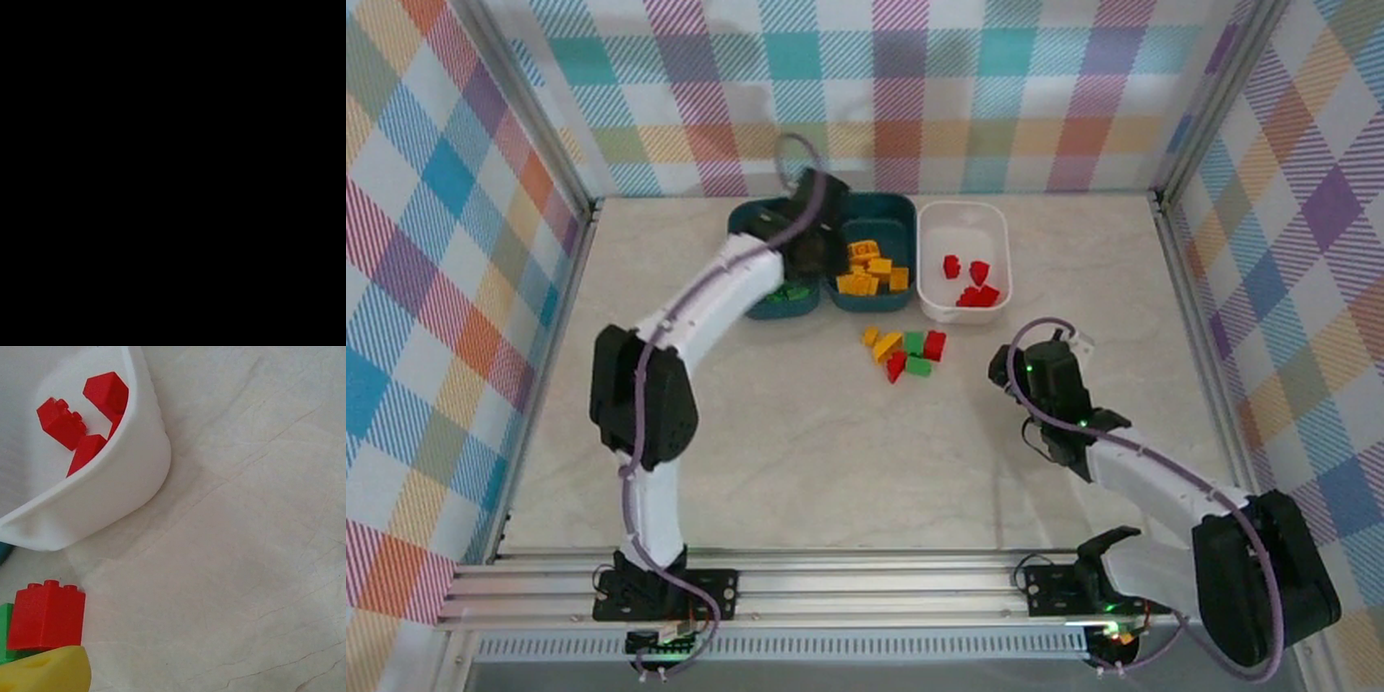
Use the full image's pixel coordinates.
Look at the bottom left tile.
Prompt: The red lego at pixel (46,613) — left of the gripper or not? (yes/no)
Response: yes

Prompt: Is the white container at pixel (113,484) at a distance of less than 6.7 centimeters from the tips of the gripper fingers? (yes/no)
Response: no

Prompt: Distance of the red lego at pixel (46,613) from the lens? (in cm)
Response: 19.7 centimeters

